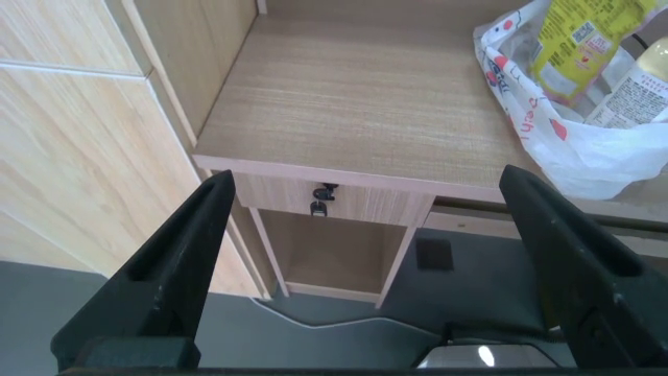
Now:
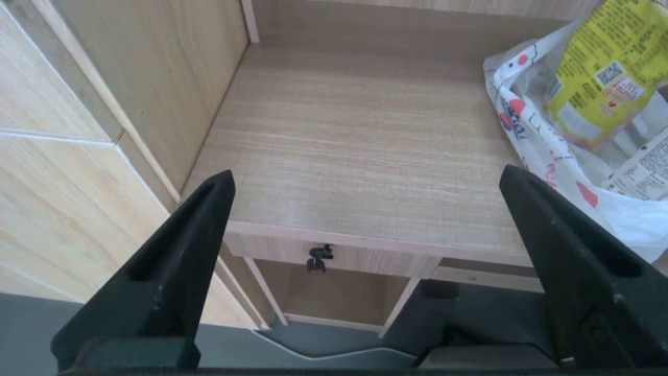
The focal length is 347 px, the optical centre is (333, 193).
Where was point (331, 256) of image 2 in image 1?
[333, 198]
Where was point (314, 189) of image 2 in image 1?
[318, 135]
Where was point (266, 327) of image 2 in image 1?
[268, 297]
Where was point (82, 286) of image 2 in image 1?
[96, 248]
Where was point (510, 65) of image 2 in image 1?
[497, 29]
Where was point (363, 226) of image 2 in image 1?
[362, 164]
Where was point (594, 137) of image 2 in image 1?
[571, 92]
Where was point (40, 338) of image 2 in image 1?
[52, 308]
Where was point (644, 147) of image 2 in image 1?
[610, 92]
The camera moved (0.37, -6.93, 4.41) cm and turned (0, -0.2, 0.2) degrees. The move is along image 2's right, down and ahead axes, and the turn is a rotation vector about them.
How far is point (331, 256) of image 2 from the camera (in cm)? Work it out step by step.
In image 1: (333, 198)
Lens distortion: small
Without the rotation = (333, 198) rotated by (0, 0.2, -0.2) degrees = (334, 198)
Parallax in y = 198 − 256 = -58 px
Pixels from centre = 198 − 193 = 5 px
Depth = (focal length × move down − pixels from centre × move ahead) / parallax = (347 × (-6.93) − 5 × 4.41) / (-58) = (-2404.71 − 22.05) / (-58) = -2426.76 / (-58) = 41.8 cm
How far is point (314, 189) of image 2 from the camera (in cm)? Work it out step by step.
In image 1: (318, 135)
Lens distortion: small
Without the rotation = (318, 135) rotated by (0, 0.2, -0.2) degrees = (319, 135)
Parallax in y = 135 − 189 = -54 px
Pixels from centre = 135 − 193 = -58 px
Depth = (focal length × move down − pixels from centre × move ahead) / parallax = (347 × (-6.93) − (-58) × 4.41) / (-54) = (-2404.71 − (-255.78)) / (-54) = -2148.93 / (-54) = 39.8 cm
